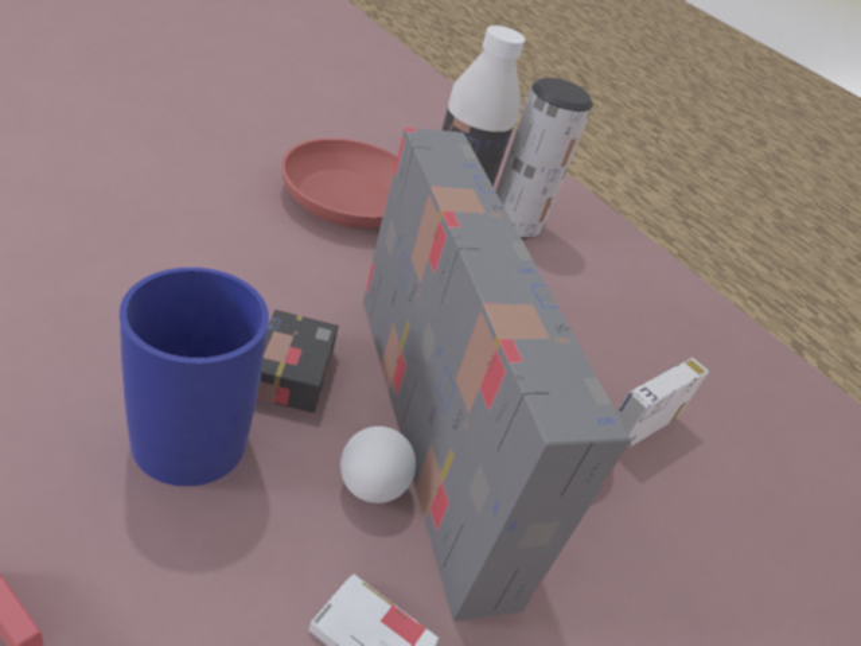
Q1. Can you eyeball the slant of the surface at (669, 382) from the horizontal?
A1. 1 deg

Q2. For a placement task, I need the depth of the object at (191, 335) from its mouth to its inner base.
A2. 9.5 centimeters

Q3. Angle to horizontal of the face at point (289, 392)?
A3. 90 deg

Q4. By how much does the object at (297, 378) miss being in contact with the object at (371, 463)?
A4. 4.1 centimeters

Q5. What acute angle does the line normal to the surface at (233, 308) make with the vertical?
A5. 90 deg

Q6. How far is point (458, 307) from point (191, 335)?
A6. 15.4 centimeters

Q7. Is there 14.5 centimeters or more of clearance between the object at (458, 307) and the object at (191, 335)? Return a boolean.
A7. False

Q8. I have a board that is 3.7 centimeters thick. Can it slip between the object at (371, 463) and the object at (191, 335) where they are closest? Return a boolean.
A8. True

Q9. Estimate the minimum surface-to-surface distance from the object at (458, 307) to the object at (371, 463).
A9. 0.5 centimeters

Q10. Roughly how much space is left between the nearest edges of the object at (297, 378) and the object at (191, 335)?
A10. 1.3 centimeters

